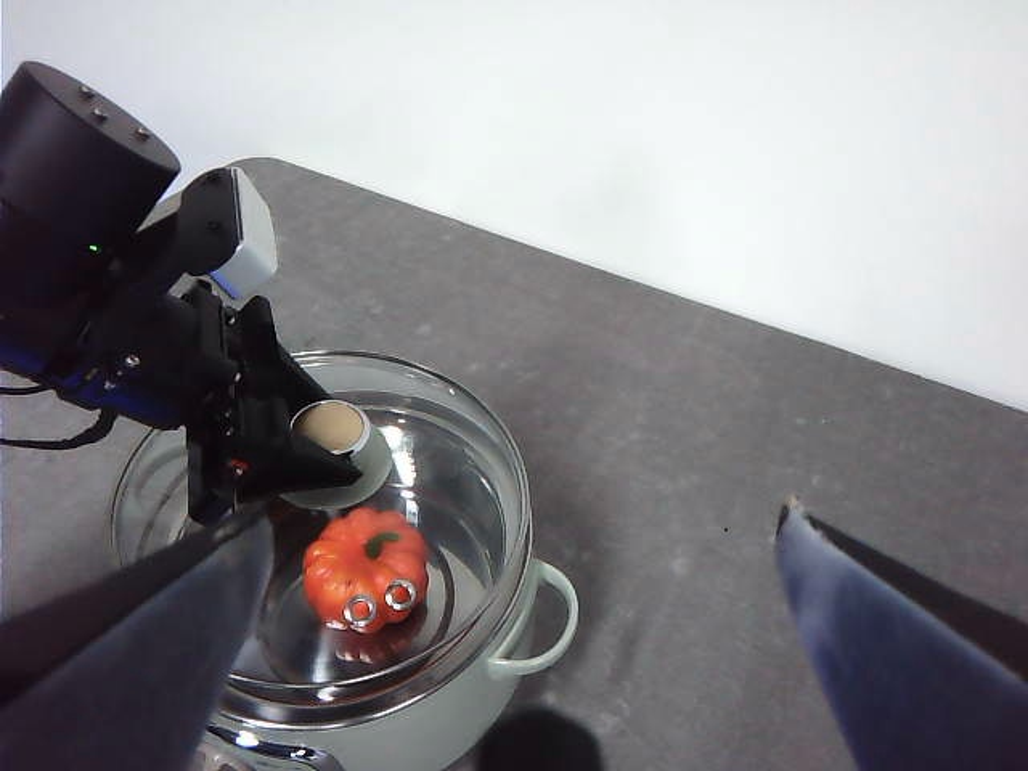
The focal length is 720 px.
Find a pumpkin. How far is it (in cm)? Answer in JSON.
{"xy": [365, 567], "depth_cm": 45.0}
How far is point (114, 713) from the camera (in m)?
0.085
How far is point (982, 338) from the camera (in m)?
0.705
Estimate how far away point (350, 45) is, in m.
0.840
